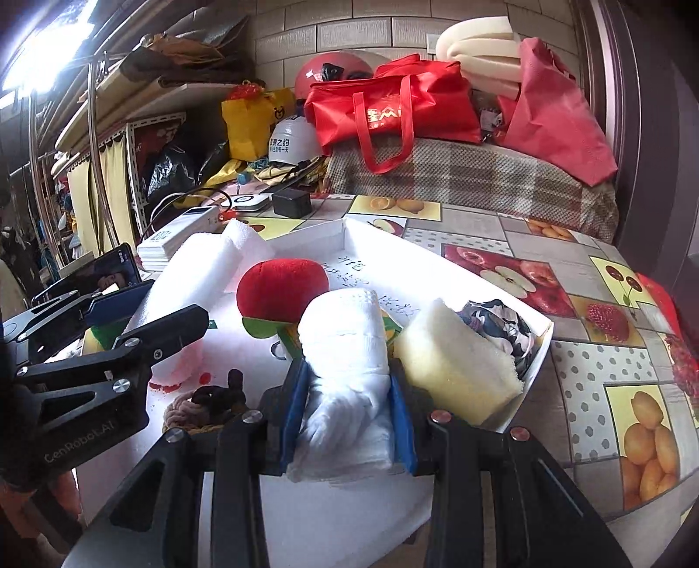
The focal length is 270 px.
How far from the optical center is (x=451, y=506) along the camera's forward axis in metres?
0.043

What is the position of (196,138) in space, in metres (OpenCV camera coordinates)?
(-0.573, -0.608, 0.787)

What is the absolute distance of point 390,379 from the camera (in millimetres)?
105

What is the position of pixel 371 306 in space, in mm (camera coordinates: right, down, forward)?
(12, 4, 122)

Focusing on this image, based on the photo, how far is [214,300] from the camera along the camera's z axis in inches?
5.44

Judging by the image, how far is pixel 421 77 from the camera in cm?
42.2

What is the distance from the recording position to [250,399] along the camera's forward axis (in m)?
0.159

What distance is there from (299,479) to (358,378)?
47 millimetres

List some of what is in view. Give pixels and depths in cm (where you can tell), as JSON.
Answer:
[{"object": "white foam block", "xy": [196, 271], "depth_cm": 13.6}, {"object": "white rolled cloth", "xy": [350, 363], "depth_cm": 10.6}, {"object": "pale yellow foam sponge", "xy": [455, 363], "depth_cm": 11.0}, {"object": "red plush ball", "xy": [284, 284], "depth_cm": 16.8}, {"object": "rope coaster", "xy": [205, 406]}]

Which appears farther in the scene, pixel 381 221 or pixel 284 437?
pixel 381 221

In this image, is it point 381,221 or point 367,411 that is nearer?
point 367,411

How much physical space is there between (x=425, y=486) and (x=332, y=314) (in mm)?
105

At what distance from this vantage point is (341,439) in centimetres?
8.7

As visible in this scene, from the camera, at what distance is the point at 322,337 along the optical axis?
0.380ft

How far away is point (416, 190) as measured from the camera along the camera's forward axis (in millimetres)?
572

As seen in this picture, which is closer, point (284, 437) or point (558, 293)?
point (284, 437)

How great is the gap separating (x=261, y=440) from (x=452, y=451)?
5.7 centimetres

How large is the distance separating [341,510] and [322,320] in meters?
0.098
